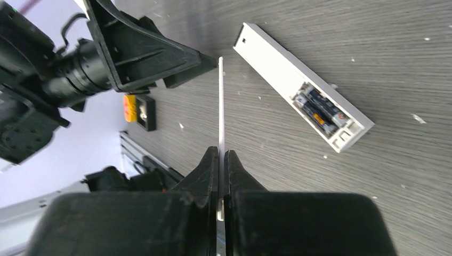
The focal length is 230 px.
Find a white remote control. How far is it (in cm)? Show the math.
Location: (298, 82)
Endpoints: (284, 99), (312, 71)
Size in the image = sqrt((312 - 284)^2 + (99 - 71)^2) = 40 px
True size ≈ 3.3 cm
Distance from the camera = focal length * true size / size in the image = 230 * 3.3 / 40 = 19.0 cm
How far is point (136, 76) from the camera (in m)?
0.230
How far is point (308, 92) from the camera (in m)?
0.189
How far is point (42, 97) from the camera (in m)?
0.270
